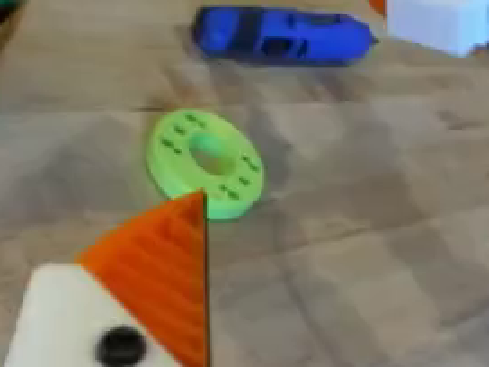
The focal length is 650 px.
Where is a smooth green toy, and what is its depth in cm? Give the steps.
Pixel: (204, 159)
Edge pixels: (152, 135), (262, 192)
Apparent size = √((262 - 152)² + (192 - 135)²) = 124 px
Real size ≈ 8.8 cm
Distance from the camera = focal length × real size / apparent size = 650 × 8.8 / 124 = 46.1 cm
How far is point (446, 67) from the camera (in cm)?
79.3
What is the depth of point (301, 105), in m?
0.595
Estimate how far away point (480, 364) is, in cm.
50.0
